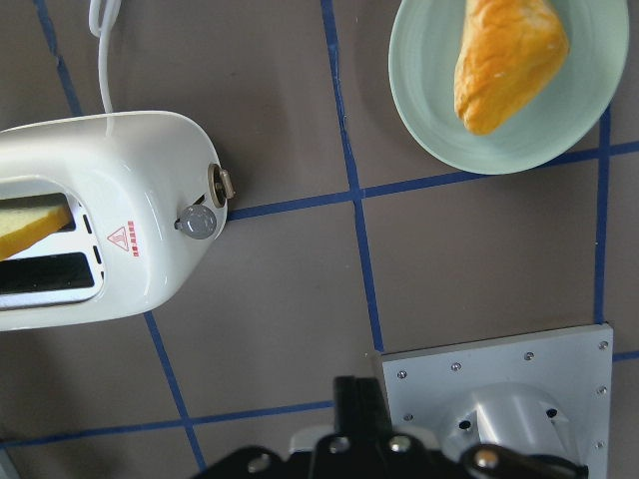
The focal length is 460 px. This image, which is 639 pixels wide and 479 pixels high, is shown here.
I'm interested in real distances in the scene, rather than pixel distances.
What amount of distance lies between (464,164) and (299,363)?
28.5 cm

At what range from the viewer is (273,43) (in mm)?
406

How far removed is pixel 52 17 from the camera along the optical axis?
1.316ft

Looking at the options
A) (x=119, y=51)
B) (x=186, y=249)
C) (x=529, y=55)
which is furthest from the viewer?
(x=119, y=51)

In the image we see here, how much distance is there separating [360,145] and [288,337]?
0.228 meters

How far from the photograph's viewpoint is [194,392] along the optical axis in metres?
0.546

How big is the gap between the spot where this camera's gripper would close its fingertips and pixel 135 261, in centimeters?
20.5

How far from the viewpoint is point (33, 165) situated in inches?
11.22

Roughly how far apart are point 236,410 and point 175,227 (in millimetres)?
324

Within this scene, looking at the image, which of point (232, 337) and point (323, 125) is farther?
point (232, 337)

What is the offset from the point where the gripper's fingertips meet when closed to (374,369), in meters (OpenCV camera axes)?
(0.046, 0.093, 0.369)

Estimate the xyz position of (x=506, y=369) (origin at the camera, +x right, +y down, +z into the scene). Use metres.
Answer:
(0.204, 0.150, 0.518)

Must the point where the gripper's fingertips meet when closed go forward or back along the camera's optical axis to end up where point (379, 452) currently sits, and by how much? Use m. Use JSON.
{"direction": "back", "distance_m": 0.048}

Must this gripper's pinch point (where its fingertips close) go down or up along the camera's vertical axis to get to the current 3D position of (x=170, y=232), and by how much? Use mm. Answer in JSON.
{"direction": "up", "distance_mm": 63}

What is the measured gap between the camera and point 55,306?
32.2 centimetres

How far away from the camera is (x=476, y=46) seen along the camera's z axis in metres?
0.366

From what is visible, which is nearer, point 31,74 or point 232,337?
point 31,74

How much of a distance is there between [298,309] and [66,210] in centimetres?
26.2

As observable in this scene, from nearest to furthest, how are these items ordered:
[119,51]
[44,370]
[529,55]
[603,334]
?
[529,55] < [119,51] < [603,334] < [44,370]

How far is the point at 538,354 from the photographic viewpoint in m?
0.511

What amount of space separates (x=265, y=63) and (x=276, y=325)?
0.893ft

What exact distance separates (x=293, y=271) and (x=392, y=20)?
258mm

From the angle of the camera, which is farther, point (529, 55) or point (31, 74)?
point (31, 74)

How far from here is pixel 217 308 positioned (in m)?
0.504

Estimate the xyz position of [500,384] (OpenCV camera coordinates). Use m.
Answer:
(0.199, 0.169, 0.524)

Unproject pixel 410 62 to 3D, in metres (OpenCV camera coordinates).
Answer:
(0.074, -0.151, 0.399)

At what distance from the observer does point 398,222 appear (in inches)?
18.30
